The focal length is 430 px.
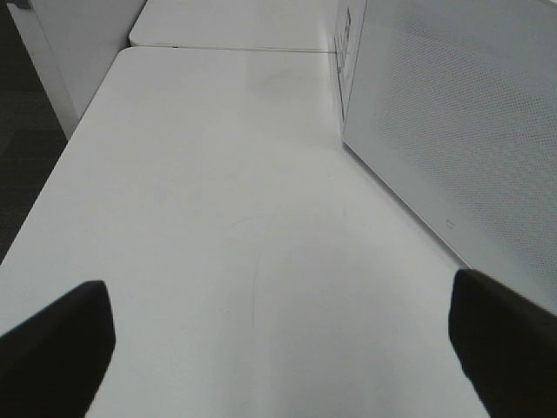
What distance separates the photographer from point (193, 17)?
765 millimetres

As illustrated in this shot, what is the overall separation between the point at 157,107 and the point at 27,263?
26.5 centimetres

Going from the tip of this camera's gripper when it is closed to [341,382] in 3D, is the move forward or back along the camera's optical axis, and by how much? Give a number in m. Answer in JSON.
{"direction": "forward", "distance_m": 0.229}

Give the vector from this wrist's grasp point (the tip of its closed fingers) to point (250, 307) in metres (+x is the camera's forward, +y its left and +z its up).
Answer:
(0.273, 0.024, -0.076)

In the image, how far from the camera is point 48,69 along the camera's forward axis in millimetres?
518

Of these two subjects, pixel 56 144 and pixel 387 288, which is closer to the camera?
pixel 387 288

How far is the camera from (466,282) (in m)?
0.111

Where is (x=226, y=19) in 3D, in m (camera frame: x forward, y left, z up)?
(0.764, 0.089, 0.301)

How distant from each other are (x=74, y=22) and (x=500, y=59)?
49.4cm

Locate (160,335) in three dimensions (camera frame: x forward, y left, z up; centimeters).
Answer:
(37.5, 10.1, -12.6)

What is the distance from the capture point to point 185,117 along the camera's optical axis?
22.82 inches

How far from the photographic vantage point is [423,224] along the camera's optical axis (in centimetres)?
46.4

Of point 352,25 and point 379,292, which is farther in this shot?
point 352,25

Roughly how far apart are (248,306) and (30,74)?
2.007 meters

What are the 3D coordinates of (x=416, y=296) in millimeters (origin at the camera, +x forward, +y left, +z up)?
(404, -131, -100)

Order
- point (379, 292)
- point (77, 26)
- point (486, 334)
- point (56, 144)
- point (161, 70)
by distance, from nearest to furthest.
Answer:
point (486, 334) < point (379, 292) < point (77, 26) < point (161, 70) < point (56, 144)

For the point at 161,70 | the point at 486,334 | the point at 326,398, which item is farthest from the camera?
the point at 161,70

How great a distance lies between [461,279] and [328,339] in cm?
28.2

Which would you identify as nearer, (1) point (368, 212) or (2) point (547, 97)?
(2) point (547, 97)

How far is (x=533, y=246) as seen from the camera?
331 millimetres

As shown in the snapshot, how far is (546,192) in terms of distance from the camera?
30.4 cm

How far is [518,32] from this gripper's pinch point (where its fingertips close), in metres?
0.261

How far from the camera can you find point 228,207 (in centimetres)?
47.5

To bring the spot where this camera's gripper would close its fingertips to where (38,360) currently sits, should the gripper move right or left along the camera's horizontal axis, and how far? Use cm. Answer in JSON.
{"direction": "left", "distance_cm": 4.8}

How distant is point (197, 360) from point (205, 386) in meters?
0.022

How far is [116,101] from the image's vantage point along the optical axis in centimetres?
60.3

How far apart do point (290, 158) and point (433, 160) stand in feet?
0.603
